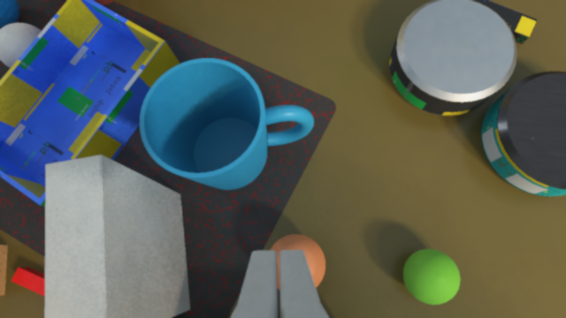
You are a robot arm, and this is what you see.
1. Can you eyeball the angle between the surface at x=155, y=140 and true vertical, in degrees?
4 degrees
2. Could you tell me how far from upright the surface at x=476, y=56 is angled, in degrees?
90 degrees
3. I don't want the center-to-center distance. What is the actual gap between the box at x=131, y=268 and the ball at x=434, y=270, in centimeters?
15.0 cm
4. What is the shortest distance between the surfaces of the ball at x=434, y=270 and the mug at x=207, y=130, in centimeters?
10.8 cm
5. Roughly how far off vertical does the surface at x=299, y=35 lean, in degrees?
90 degrees
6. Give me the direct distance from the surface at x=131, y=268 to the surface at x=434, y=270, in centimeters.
17.8 cm
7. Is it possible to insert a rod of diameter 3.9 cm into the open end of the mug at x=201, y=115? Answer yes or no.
Yes
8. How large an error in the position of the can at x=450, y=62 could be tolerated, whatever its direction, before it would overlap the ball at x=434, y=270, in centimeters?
10.3 cm
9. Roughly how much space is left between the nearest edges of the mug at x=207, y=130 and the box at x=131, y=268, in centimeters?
1.2 cm
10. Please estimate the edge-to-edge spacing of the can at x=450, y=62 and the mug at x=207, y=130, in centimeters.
7.9 cm
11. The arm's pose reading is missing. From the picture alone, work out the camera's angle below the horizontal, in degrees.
75 degrees
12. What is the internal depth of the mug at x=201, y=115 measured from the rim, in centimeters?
7.7 cm
